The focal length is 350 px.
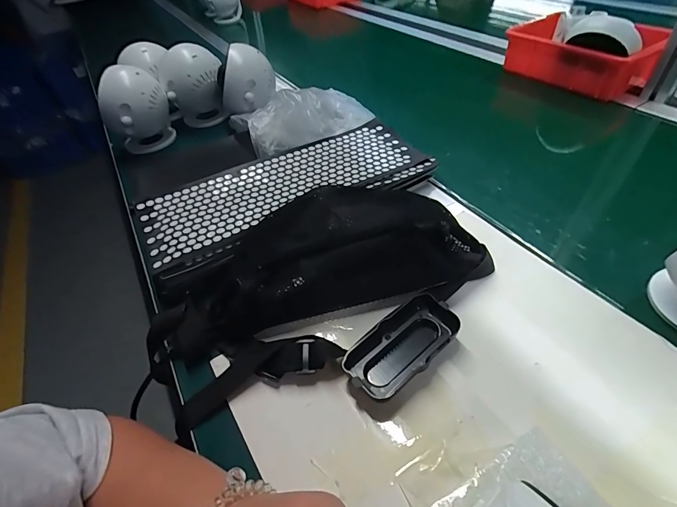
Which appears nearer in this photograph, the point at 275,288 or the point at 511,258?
the point at 275,288

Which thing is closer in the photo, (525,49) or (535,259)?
(535,259)

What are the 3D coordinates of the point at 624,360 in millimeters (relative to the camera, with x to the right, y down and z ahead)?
(251, 94, 309)

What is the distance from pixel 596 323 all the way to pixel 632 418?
0.086m

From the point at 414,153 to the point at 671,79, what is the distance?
472 mm

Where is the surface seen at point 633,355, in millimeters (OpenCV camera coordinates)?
(260, 90, 311)

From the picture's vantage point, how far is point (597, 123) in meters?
0.693

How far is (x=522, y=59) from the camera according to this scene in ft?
2.207

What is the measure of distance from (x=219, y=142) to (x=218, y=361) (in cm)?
41.0

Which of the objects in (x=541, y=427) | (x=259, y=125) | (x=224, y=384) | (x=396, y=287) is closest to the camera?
(x=541, y=427)

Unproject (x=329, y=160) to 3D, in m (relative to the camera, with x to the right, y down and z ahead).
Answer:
(-0.012, -0.130, 0.493)

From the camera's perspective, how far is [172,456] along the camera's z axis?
27.0 cm

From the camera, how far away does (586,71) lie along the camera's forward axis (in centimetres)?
61.3

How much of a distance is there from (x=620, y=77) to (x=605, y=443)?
61.7 centimetres

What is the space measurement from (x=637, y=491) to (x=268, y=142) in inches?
20.52

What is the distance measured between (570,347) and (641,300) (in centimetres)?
11.6

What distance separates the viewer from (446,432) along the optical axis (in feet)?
0.928

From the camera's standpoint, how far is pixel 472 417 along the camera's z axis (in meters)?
0.288

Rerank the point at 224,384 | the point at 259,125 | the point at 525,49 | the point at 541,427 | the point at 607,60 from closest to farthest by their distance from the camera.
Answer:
the point at 541,427
the point at 224,384
the point at 259,125
the point at 607,60
the point at 525,49

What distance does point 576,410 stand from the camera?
0.286 metres

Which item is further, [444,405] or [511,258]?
[511,258]

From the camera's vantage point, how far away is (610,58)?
57.3cm

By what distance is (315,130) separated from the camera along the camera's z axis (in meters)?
0.533
